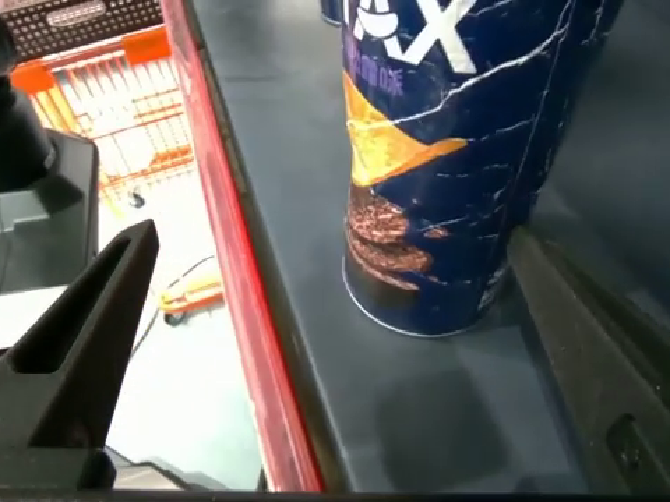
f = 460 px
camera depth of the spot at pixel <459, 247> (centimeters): 14
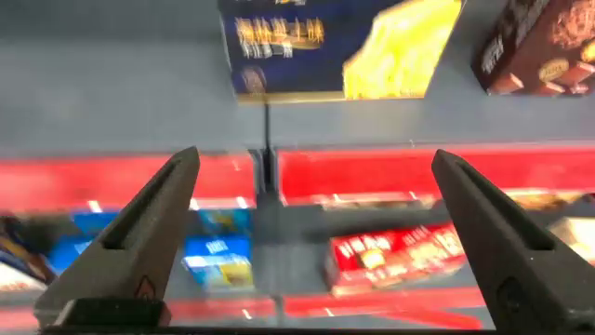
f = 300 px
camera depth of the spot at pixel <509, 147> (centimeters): 24
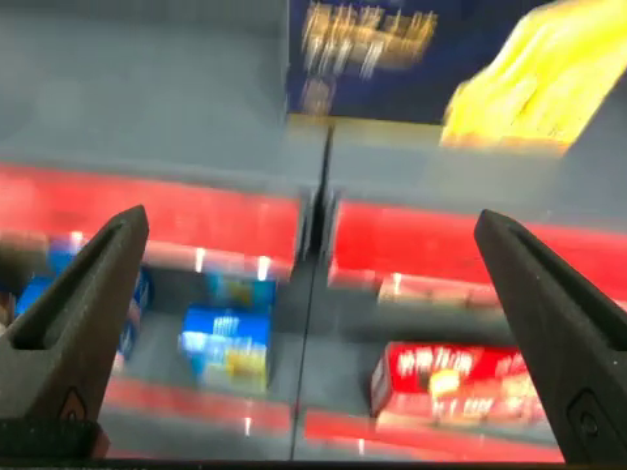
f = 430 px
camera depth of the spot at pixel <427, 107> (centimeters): 24
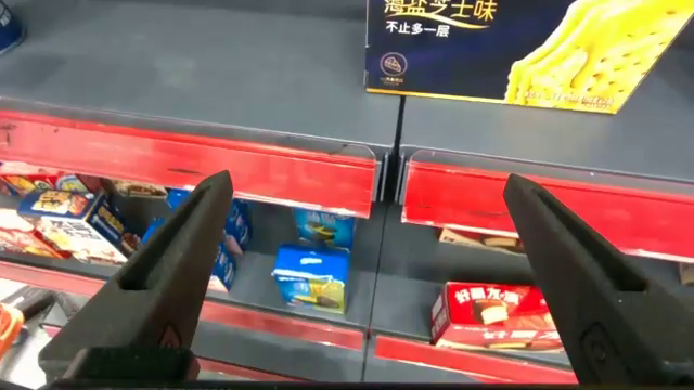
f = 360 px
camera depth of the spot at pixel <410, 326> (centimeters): 58
